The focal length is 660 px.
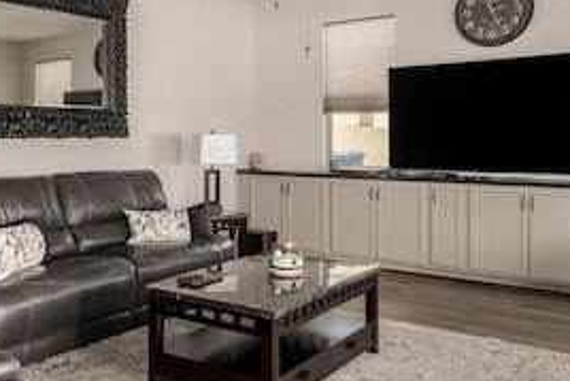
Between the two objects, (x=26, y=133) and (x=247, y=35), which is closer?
(x=26, y=133)

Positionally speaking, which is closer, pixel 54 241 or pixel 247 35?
pixel 54 241

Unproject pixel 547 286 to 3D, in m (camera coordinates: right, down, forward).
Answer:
(1.96, 0.72, 5.75)

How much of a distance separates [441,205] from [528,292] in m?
0.91

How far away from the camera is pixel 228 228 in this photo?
5.39 m

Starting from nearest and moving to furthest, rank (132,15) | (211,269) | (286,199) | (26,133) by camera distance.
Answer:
(211,269), (26,133), (132,15), (286,199)

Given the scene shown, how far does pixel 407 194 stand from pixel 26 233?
3482mm

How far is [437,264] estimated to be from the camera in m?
6.04

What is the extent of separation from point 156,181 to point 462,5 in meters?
3.06

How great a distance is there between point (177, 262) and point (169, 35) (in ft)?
8.01

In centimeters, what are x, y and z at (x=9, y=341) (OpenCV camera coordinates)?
(-139, 77, 318)

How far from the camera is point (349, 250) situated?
636 cm

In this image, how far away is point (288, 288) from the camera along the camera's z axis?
10.8 ft

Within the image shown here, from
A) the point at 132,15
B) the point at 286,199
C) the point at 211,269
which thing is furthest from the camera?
the point at 286,199

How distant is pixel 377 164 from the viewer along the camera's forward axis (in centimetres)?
664

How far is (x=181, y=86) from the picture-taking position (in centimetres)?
601

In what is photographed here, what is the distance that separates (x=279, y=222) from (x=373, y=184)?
1.01 m

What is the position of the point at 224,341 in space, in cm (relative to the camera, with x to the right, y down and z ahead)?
(-33, 77, 344)

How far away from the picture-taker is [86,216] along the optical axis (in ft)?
14.8

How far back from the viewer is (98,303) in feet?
12.1

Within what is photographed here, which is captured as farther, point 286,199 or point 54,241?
point 286,199

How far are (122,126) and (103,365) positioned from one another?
234 cm

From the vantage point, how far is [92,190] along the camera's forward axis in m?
4.65
